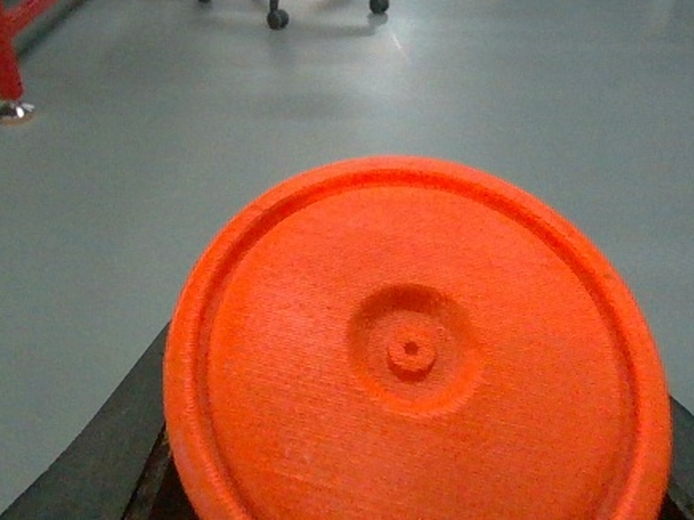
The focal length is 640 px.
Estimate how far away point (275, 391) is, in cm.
6.3
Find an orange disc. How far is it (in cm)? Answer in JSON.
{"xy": [409, 354], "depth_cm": 6.4}
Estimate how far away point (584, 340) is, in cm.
6.5
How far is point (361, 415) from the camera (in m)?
0.06
